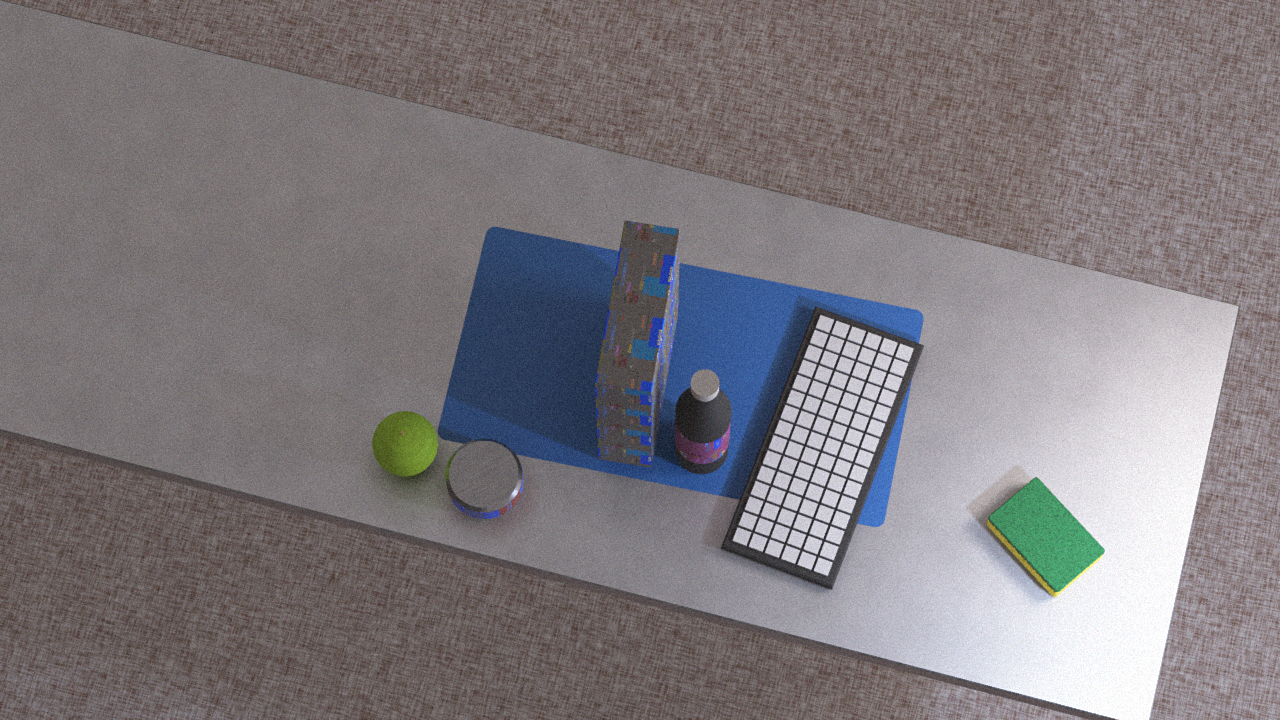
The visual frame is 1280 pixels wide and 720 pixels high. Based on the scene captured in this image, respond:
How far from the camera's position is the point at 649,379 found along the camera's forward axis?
319.7cm

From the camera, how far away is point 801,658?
14.059ft

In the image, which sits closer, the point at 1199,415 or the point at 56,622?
the point at 1199,415

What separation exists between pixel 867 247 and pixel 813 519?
33.4 cm

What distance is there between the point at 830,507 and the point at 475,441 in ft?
1.308

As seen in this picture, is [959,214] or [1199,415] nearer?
[1199,415]

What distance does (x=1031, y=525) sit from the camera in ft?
11.146

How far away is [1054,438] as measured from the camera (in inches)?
136.14

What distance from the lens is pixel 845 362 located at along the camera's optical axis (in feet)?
11.381

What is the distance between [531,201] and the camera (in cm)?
355.2

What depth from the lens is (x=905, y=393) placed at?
3.462m

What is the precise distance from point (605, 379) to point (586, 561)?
0.297 m

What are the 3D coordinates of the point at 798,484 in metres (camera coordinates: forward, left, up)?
(3.423, -0.175, -0.138)

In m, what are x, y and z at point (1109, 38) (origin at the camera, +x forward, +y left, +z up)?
(4.589, -0.696, 0.476)

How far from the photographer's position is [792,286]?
3.517 meters

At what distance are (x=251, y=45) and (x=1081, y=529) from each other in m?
1.724

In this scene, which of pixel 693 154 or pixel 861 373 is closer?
pixel 861 373
